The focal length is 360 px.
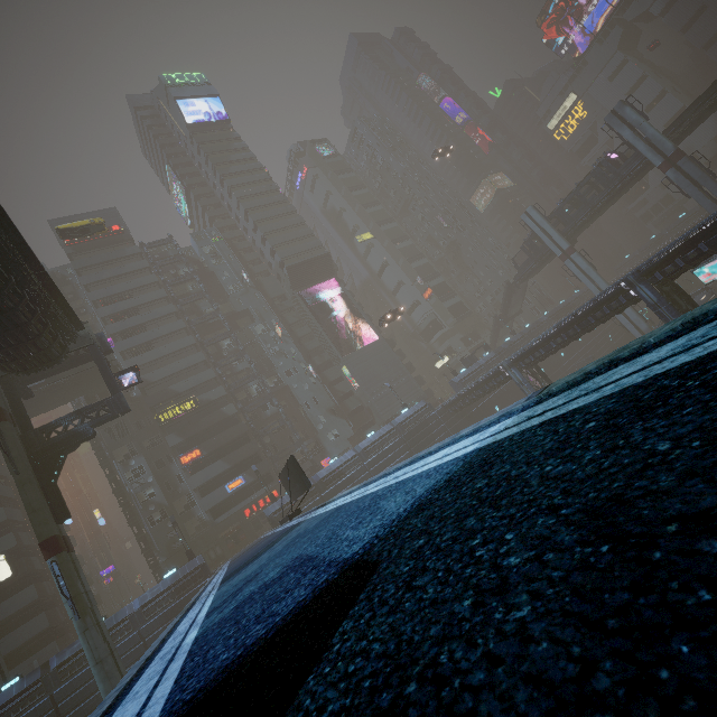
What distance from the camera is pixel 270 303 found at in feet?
213

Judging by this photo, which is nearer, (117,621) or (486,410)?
(117,621)

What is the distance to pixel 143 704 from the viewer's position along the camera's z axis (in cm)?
265

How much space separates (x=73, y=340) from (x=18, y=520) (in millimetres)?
32955

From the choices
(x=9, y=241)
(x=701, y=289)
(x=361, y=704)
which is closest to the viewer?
(x=361, y=704)

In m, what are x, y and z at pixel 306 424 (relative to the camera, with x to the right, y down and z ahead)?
(-8.34, 10.49, 57.38)

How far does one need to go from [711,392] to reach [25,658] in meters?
56.5

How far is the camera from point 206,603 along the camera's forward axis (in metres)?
7.01

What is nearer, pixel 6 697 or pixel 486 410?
pixel 6 697

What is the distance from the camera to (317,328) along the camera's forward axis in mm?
60812

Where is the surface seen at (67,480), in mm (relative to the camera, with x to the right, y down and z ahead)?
(-59097, 24709, 72875)

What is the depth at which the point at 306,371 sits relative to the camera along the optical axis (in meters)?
56.8

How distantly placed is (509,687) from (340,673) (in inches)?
27.9

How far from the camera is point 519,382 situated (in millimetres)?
36062

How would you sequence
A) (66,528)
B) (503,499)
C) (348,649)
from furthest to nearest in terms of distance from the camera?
(66,528), (503,499), (348,649)

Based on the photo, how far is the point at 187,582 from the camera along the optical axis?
31953 mm

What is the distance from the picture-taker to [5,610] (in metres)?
35.5

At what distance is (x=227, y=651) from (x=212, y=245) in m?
69.6

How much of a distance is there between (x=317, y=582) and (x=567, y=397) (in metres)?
2.26

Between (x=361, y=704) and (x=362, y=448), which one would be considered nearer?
(x=361, y=704)

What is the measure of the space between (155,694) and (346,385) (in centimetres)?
5768

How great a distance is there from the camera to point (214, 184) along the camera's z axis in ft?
228

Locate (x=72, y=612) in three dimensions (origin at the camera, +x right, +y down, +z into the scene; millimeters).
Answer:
(-15470, 13714, 19375)
